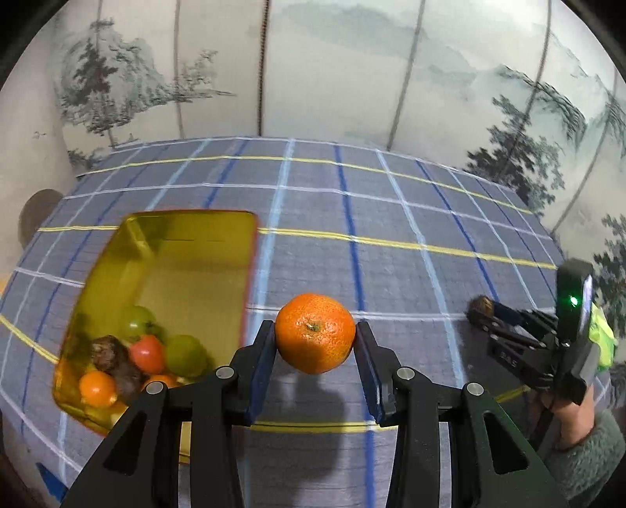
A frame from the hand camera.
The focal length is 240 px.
1. From where this photo was taken, how far away is the plaid tablecloth located at <391, 218>, in metres?
0.349 meters
2. For this image, determine the depth of the orange located at <315, 332>. (in metres)
0.103 meters
3. Which of the gold tin located at <183, 273> and the surface at <490, 127> is at the greater distance from the camera?
The surface at <490, 127>
4. From the camera, how far is the surface at <264, 343>, in metres?
0.093 meters
5. Find the distance between the plaid tablecloth located at <391, 218> and the gold tin located at <183, 273>. (in metres)
0.296 meters
6. At what distance from the camera does the surface at <497, 170> appear, in metres?
0.723 meters
7. What is the distance between the camera and the surface at <421, 157>, in metres?
0.821 meters
8. Say whether the surface at <220, 139> is located less than 1 meter from the camera that shot this.
Yes
